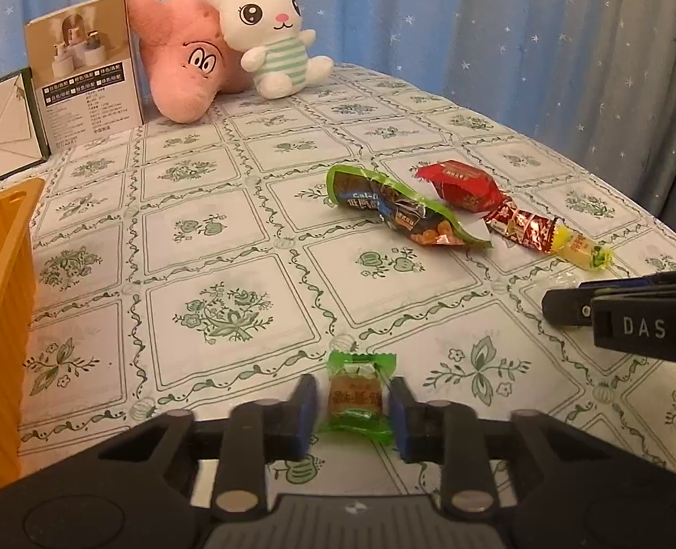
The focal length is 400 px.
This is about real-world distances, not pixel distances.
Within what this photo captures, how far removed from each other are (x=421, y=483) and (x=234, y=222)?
0.669 ft

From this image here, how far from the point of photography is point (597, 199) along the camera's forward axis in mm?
305

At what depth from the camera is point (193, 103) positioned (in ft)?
1.32

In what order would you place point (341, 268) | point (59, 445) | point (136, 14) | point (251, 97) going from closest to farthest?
point (59, 445) → point (341, 268) → point (136, 14) → point (251, 97)

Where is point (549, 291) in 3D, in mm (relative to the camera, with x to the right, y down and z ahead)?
(111, 8, 192)

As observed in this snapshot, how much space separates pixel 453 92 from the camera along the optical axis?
31.40 inches

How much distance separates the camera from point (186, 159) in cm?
34.4

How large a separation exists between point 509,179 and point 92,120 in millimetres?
480

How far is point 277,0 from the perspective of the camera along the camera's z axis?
0.42m

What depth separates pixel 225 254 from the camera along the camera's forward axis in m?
0.24

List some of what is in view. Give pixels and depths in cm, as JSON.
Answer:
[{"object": "green-wrapped candy", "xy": [356, 398], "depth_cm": 14.9}, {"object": "red packet", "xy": [460, 185], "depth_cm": 24.8}, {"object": "box", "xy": [85, 72], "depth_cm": 37.1}, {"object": "yellow candy", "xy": [581, 250], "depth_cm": 23.0}, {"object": "red foil candy", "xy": [522, 226], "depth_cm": 24.8}, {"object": "green nut packet", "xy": [404, 212], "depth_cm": 24.4}]

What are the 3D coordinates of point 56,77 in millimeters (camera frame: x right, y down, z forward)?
(-342, -240, 355)

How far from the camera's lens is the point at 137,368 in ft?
0.58

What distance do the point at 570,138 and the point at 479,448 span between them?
1121 millimetres

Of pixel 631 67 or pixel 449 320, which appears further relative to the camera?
pixel 631 67

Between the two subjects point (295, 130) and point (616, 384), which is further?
point (295, 130)

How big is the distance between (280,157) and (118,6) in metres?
0.30

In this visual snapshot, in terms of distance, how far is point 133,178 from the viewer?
32.3 centimetres
